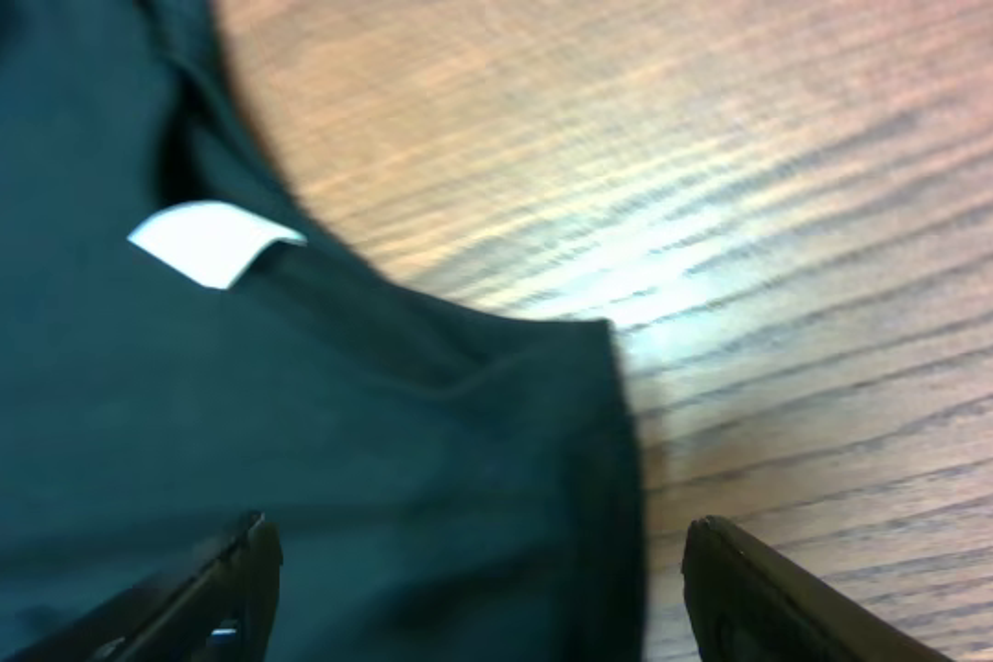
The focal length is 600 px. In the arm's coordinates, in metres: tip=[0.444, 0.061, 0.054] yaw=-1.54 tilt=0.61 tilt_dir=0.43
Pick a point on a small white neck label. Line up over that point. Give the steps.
Small white neck label: pixel (201, 236)
Where the gripper would land: (540, 495)
Error right in the image ≈ -0.086 m
Error up in the image ≈ 0.066 m
Image right, in the arm's axes = (cos(yaw), sin(yaw)) = (cos(-1.54), sin(-1.54)) = (0.031, -1.000)
Image up, in the arm's axes = (-sin(yaw), cos(yaw)) = (1.000, 0.031)
Move = error right × image right + error up × image up = -0.086 × (0.031, -1.000) + 0.066 × (1.000, 0.031) = (0.063, 0.088) m
Goal = tip + move = (0.444, 0.061) + (0.063, 0.088) = (0.507, 0.149) m
Length of the move = √(0.063² + 0.088²) = 0.108 m
Lined up to begin with (within 0.02 m)? 0.108 ≥ 0.02, so no
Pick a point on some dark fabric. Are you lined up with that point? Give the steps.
Dark fabric: pixel (131, 403)
Where the gripper would land: (540, 495)
Error right in the image ≈ -0.132 m
Error up in the image ≈ 0.021 m
Image right, in the arm's axes = (cos(yaw), sin(yaw)) = (cos(-1.54), sin(-1.54)) = (0.031, -1.000)
Image up, in the arm's axes = (-sin(yaw), cos(yaw)) = (1.000, 0.031)
Move = error right × image right + error up × image up = -0.132 × (0.031, -1.000) + 0.021 × (1.000, 0.031) = (0.017, 0.133) m
Goal = tip + move = (0.444, 0.061) + (0.017, 0.133) = (0.461, 0.194) m
Length of the move = √(0.017² + 0.133²) = 0.134 m
Lined up (within 0.02 m)? 0.134 ≥ 0.02, so no
